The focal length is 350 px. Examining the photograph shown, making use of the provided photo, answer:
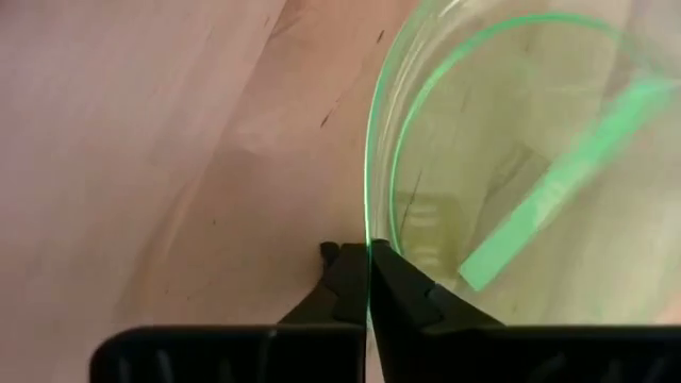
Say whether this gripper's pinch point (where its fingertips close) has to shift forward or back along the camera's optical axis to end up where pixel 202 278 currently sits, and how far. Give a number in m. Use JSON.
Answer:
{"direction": "back", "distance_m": 0.020}

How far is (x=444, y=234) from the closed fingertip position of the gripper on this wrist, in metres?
0.029

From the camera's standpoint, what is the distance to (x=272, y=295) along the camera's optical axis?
0.096m

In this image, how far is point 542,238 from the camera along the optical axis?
137mm

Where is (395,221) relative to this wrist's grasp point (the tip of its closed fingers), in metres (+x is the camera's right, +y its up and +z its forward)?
(0.008, 0.009, 0.003)

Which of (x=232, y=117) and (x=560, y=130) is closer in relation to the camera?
(x=232, y=117)

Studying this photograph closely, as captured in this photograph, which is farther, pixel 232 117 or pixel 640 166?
pixel 640 166

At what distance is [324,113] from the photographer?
0.333ft

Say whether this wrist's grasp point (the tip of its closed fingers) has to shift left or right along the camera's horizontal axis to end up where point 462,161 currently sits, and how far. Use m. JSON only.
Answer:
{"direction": "right", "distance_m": 0.034}

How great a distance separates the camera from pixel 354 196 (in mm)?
105

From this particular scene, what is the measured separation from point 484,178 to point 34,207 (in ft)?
0.433

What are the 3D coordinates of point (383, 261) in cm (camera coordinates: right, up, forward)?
(1.2, -1.7, 8.9)

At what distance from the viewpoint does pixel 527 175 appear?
13.4cm

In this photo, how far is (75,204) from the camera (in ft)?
0.261

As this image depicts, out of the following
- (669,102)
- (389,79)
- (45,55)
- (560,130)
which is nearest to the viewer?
(45,55)

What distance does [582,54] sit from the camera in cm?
14.6

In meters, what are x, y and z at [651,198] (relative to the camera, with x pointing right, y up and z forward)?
(0.146, -0.002, 0.160)

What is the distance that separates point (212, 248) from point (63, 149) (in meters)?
0.041

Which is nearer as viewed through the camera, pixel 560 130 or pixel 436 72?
pixel 436 72

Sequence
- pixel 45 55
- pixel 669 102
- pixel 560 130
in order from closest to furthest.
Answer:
pixel 45 55 → pixel 560 130 → pixel 669 102

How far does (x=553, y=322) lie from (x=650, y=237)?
0.227 feet

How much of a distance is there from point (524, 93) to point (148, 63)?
0.129 metres

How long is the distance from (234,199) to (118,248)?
1.16 inches

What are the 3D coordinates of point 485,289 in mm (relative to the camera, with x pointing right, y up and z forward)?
(55, -35, 127)

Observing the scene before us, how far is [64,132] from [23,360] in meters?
0.052

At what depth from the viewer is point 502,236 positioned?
0.426ft

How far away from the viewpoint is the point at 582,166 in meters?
0.145
